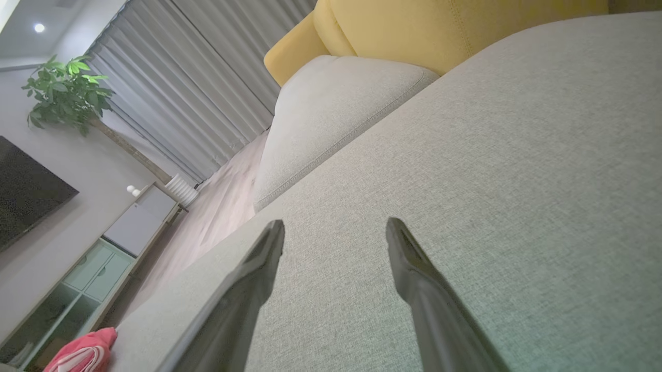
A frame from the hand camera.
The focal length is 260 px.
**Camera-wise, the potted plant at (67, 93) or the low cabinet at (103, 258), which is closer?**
The low cabinet

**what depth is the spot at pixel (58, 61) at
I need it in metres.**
2.895 metres

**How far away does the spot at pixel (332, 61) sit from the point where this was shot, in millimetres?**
1459 millimetres

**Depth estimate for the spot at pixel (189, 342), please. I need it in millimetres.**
58 millimetres

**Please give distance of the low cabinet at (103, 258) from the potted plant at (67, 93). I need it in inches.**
75.0 inches

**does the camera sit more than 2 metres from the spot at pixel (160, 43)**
Yep

